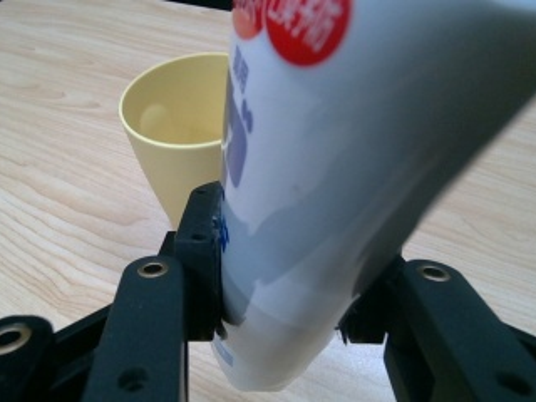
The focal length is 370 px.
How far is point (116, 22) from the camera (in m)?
0.494
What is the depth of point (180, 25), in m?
0.474
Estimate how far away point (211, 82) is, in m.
0.234
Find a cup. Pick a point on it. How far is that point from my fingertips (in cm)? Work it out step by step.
Where the fingertips would meet: pixel (271, 222), depth ≈ 11.2 cm
Cup: pixel (173, 103), depth ≈ 23.6 cm
Forward = object depth - fingertip depth = 23.6 - 11.2 = 12.4 cm
Right of the fingertips ≈ -5.3 cm
Down from the fingertips ≈ -7.0 cm
Distance = √(forward² + right² + down²) = √(12.4² + (-5.3)² + (-7.0)²) = 15.2 cm
